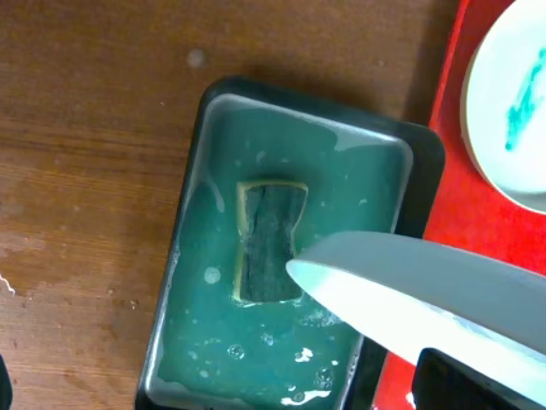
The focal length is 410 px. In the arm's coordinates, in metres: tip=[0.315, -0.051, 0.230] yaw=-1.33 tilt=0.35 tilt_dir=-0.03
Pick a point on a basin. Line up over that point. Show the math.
Basin: pixel (187, 228)
Going straight down, the gripper lands at: (186, 235)
Error right in the image ~ 0.001 m
Error up in the image ~ 0.006 m
Image right, in the arm's axes = (cos(yaw), sin(yaw)) = (cos(-1.33), sin(-1.33)) = (0.238, -0.971)
Image up, in the arm's axes = (-sin(yaw), cos(yaw)) = (0.971, 0.238)
Move = error right * image right + error up * image up = 0.001 * (0.238, -0.971) + 0.006 * (0.971, 0.238) = (0.006, 0.000) m
New position = tip + move = (0.315, -0.051) + (0.006, 0.000) = (0.321, -0.051) m
Distance to move = sqrt(0.006**2 + 0.000**2) = 0.006 m
Lined up before moving (within 0.02 m)? 0.006 < 0.02, so yes
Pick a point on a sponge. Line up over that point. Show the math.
Sponge: pixel (271, 241)
Going straight down, the gripper lands at: (186, 235)
Error right in the image ~ 0.065 m
Error up in the image ~ -0.003 m
Image right, in the arm's axes = (cos(yaw), sin(yaw)) = (cos(-1.33), sin(-1.33)) = (0.238, -0.971)
Image up, in the arm's axes = (-sin(yaw), cos(yaw)) = (0.971, 0.238)
Move = error right * image right + error up * image up = 0.065 * (0.238, -0.971) + (-0.003) * (0.971, 0.238) = (0.013, -0.064) m
New position = tip + move = (0.315, -0.051) + (0.013, -0.064) = (0.328, -0.115) m
Distance to move = sqrt(0.013**2 + (-0.064)**2) = 0.065 m
Lined up before moving (within 0.02 m)? 0.065 >= 0.02, so no
